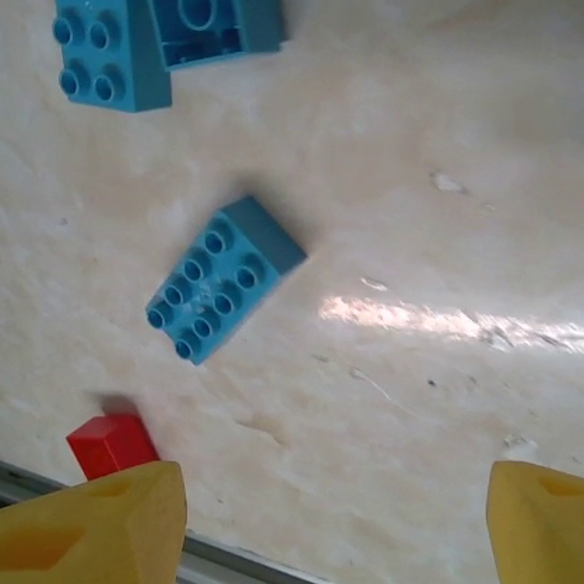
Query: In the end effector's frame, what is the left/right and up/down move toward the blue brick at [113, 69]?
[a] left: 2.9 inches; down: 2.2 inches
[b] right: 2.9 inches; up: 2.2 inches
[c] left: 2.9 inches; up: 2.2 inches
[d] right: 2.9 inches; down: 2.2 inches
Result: [c]
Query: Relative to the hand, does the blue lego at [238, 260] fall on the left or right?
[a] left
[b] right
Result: [a]
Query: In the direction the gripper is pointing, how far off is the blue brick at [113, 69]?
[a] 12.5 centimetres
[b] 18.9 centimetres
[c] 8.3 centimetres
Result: [a]
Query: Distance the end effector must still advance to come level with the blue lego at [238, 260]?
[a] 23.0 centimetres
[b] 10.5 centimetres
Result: [b]
